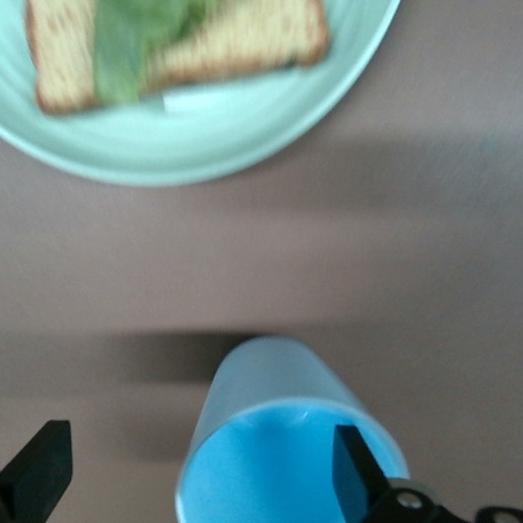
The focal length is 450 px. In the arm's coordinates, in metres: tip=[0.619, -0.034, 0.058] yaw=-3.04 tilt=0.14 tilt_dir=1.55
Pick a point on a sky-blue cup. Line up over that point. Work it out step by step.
Sky-blue cup: pixel (254, 490)
Where the gripper would land: (202, 448)
Offset right in the image ≈ 0.020 m
Offset up in the image ≈ -0.029 m
Image right, in the arm's axes = (cos(yaw), sin(yaw)) = (cos(-3.04), sin(-3.04)) = (-0.995, -0.101)
Image up, in the arm's axes = (-sin(yaw), cos(yaw)) = (0.101, -0.995)
Move = offset right × image right + offset up × image up = 0.020 × (-0.995, -0.101) + (-0.029) × (0.101, -0.995) = (-0.023, 0.027) m
Goal = tip + move = (0.619, -0.034) + (-0.023, 0.027) = (0.596, -0.007) m
Distance to move = √((-0.023)² + 0.027²) = 0.035 m
Lined up to begin with (within 0.02 m)? 0.035 ≥ 0.02, so no
